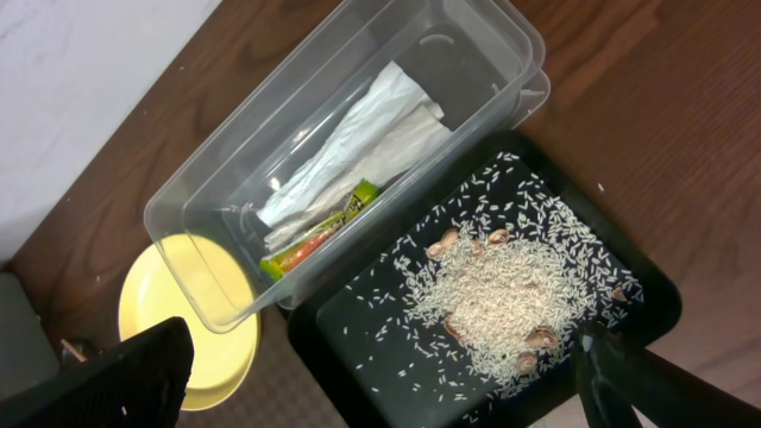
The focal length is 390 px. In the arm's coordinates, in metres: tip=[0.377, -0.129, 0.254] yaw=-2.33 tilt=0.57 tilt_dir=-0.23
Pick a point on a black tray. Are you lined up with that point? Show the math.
Black tray: pixel (397, 406)
Where the gripper would land: (469, 269)
Error right in the picture ≈ -0.066 m
Error up in the picture ≈ -0.128 m
Picture right, in the arm's axes = (cos(yaw), sin(yaw)) = (cos(-2.33), sin(-2.33)) = (-0.688, -0.725)
Picture up, in the arm's axes = (-sin(yaw), cos(yaw)) = (0.725, -0.688)
Move = error right × picture right + error up × picture up = -0.066 × (-0.688, -0.725) + (-0.128) × (0.725, -0.688) = (-0.047, 0.136) m
Goal = tip + move = (0.377, -0.129) + (-0.047, 0.136) = (0.330, 0.007) m
Length of the move = √((-0.047)² + 0.136²) = 0.144 m
Lined up (within 0.02 m)? 0.144 ≥ 0.02, so no
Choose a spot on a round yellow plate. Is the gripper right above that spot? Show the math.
Round yellow plate: pixel (155, 302)
Where the gripper would land: (469, 269)
Error right in the picture ≈ -0.355 m
Error up in the picture ≈ -0.050 m
Picture right, in the arm's axes = (cos(yaw), sin(yaw)) = (cos(-2.33), sin(-2.33)) = (-0.688, -0.725)
Picture up, in the arm's axes = (-sin(yaw), cos(yaw)) = (0.725, -0.688)
Move = error right × picture right + error up × picture up = -0.355 × (-0.688, -0.725) + (-0.050) × (0.725, -0.688) = (0.208, 0.292) m
Goal = tip + move = (0.377, -0.129) + (0.208, 0.292) = (0.585, 0.163) m
Length of the move = √(0.208² + 0.292²) = 0.359 m
Lined up (within 0.02 m)? 0.359 ≥ 0.02, so no
